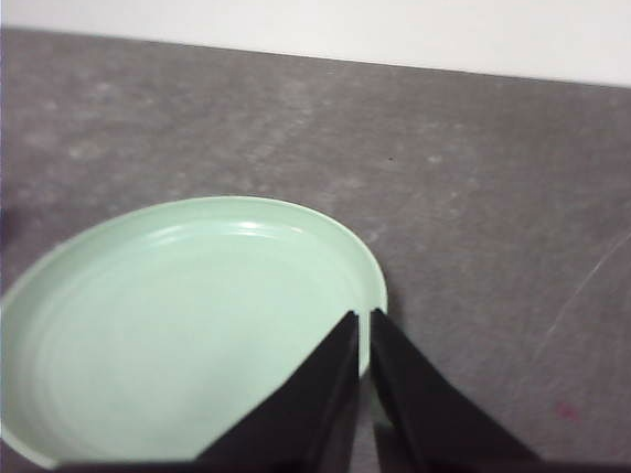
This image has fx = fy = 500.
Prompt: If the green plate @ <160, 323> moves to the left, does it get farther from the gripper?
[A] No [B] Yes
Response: [B] Yes

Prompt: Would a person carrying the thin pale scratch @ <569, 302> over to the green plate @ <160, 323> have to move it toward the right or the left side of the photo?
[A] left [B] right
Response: [A] left

